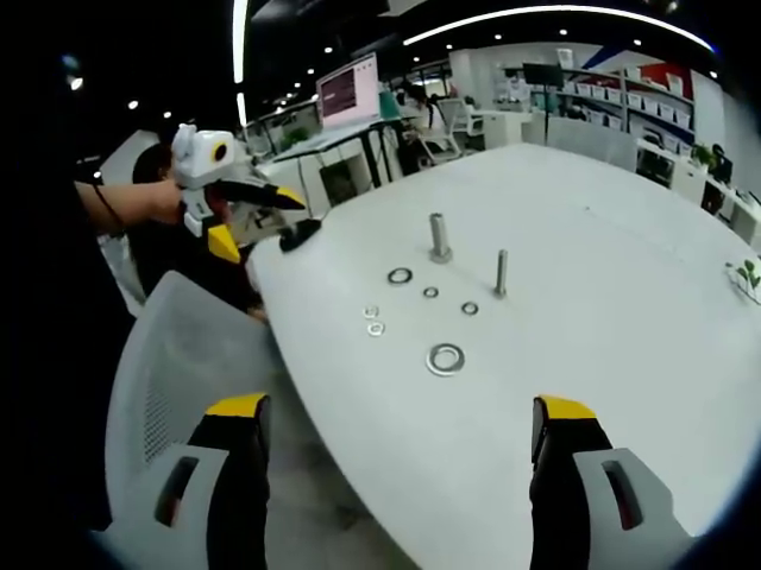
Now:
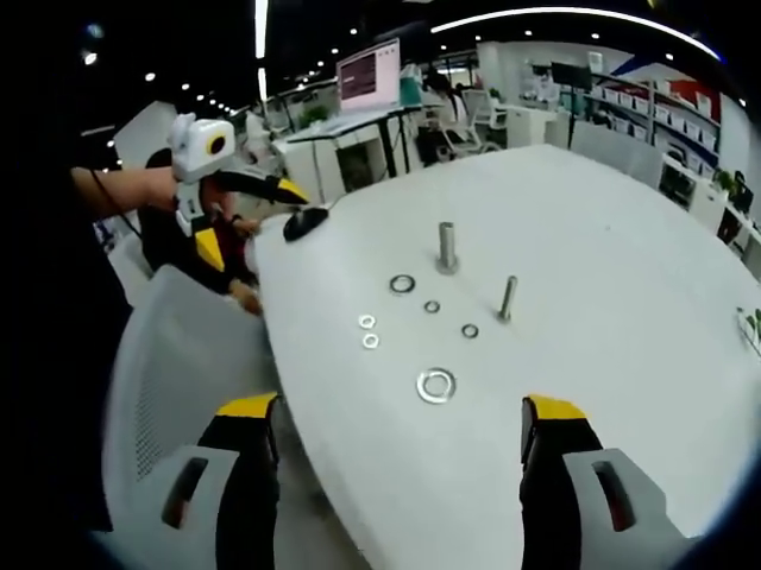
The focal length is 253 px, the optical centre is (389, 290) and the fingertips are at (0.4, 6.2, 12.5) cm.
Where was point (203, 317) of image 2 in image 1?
[211, 320]
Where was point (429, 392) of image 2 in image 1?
[438, 367]
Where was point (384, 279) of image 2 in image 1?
[382, 274]
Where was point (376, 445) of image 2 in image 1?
[392, 424]
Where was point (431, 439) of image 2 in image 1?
[445, 411]
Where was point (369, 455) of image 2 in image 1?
[386, 434]
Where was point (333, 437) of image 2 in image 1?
[349, 422]
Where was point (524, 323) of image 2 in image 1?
[519, 295]
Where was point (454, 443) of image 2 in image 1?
[469, 412]
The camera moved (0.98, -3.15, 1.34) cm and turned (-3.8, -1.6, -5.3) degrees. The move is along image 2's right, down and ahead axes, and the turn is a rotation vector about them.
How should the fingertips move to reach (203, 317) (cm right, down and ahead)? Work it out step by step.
In image 1: (211, 320)
Lens distortion: too large to triangulate
Depth ≈ 23.1 cm
Right of the camera ≈ -21.3 cm
Down from the camera ≈ 3.1 cm
Offset = (right, down, depth) - fingertips = (-21.3, 3.1, 23.1) - (0.4, 6.2, 12.5) = (-21.7, -3.1, 10.6) cm
Would the fingertips close on that exact spot? no
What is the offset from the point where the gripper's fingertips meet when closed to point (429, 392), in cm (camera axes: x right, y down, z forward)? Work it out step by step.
In image 1: (438, 367)
Lens distortion: too large to triangulate
Depth ≈ 21.3 cm
Right of the camera ≈ 3.6 cm
Down from the camera ≈ 9.3 cm
Offset = (right, down, depth) - fingertips = (3.6, 9.3, 21.3) - (0.4, 6.2, 12.5) = (3.2, 3.1, 8.8) cm
Would the fingertips close on that exact spot? no
